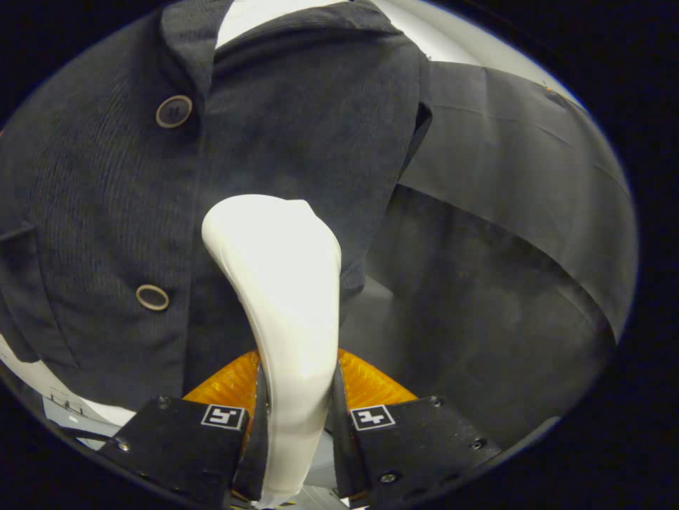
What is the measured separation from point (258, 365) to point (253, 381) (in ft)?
0.052

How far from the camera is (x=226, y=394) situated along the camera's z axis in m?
0.075

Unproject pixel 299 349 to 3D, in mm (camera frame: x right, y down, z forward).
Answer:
(-18, 53, 104)

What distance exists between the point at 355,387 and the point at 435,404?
0.041 meters

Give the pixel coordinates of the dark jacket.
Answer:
(128, 212)

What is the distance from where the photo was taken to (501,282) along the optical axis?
442 mm

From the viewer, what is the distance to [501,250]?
0.441 metres

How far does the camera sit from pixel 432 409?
0.064 metres

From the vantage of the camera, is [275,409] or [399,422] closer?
[399,422]

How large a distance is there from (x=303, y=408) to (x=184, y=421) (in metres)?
0.065

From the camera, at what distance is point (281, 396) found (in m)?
0.093

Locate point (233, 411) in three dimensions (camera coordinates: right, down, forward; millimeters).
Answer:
(-35, 65, 59)

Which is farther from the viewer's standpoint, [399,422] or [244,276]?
[244,276]

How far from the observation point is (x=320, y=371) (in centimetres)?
10.4

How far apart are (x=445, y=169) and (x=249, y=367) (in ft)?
2.037

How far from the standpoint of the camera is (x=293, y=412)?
92mm

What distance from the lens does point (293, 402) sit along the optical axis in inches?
3.68

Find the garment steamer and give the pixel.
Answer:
[276,297]
